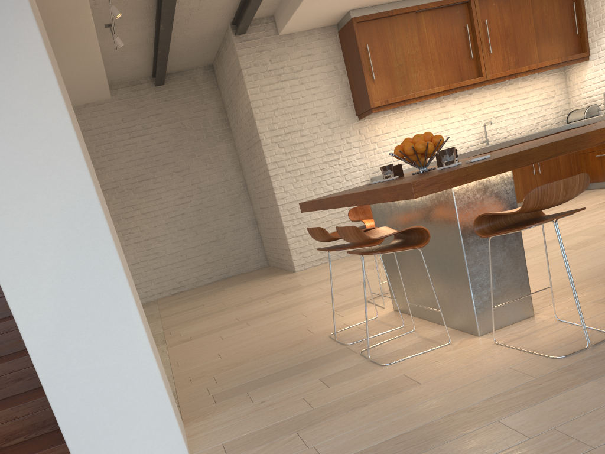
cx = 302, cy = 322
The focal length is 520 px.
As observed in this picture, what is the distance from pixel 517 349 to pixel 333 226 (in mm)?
4552

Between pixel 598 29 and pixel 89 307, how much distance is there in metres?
7.69

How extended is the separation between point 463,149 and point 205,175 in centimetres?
375

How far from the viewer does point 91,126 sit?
7165 millimetres

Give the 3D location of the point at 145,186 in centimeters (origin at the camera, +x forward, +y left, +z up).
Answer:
(750, 229, 199)

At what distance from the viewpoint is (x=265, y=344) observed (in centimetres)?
380

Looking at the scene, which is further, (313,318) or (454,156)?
(313,318)

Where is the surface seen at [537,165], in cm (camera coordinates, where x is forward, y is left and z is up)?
(688, -314, 210)

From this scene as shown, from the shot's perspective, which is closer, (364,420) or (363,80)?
(364,420)

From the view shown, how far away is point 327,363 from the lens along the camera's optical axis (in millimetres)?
3067

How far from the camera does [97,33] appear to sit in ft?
17.4

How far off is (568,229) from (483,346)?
292 cm

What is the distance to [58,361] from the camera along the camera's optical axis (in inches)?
81.6

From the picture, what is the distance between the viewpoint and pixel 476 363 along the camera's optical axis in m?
2.51

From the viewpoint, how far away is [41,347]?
2046mm

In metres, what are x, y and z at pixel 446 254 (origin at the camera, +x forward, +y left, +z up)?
(2.88, -0.81, 0.38)

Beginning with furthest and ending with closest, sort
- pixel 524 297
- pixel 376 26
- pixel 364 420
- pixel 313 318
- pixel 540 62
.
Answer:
pixel 540 62
pixel 376 26
pixel 313 318
pixel 524 297
pixel 364 420

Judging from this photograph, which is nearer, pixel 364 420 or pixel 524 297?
pixel 364 420

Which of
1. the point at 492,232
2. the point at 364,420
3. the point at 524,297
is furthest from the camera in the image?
the point at 524,297

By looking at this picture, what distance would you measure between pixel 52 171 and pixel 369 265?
13.9 ft

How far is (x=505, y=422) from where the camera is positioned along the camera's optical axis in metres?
1.92

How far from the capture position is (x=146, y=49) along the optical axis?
617 cm

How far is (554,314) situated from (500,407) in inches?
39.4
